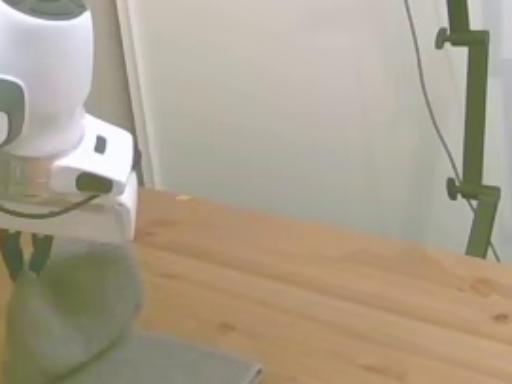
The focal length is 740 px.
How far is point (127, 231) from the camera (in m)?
0.685
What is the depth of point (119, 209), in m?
0.664
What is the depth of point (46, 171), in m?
0.611
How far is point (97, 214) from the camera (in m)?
0.675
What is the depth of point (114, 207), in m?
0.667
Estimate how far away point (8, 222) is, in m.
0.684
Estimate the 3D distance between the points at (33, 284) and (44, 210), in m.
0.119
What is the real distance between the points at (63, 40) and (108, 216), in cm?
20.3
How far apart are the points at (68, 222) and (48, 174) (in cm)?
8.5
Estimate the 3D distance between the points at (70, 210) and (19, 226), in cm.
5.4
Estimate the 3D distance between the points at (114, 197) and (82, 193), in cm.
2.8
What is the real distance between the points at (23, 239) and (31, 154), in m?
0.148
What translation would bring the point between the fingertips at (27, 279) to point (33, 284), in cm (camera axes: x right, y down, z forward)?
0.8, 0.3, -1.1
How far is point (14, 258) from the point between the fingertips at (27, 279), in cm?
4.7
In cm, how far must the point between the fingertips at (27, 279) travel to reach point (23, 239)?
7.5
